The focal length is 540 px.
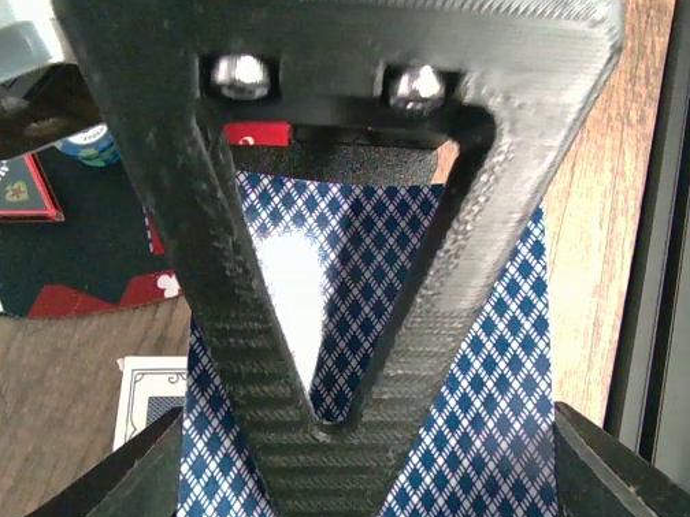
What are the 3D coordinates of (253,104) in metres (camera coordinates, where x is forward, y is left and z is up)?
(0.065, 0.011, 0.019)

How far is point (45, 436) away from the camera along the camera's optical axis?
0.872 feet

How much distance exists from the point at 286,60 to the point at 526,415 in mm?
62

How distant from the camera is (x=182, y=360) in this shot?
0.836 feet

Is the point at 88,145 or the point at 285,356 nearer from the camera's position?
the point at 285,356

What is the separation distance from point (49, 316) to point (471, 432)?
0.854ft

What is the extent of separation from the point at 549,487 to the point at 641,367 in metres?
0.23

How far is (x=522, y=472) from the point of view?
0.262 feet

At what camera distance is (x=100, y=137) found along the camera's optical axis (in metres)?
0.29

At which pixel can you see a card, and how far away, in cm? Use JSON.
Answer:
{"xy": [499, 430], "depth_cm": 8.2}

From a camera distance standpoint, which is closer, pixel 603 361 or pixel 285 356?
pixel 285 356

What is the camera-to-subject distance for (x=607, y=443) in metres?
0.07

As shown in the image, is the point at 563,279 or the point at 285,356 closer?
the point at 285,356

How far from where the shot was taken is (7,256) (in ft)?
0.95

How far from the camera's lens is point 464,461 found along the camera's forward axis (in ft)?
0.27

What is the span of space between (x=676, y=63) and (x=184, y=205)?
35.4cm

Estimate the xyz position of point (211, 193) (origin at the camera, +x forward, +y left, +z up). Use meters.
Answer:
(0.064, 0.016, 0.008)

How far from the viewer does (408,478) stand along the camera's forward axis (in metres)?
0.07
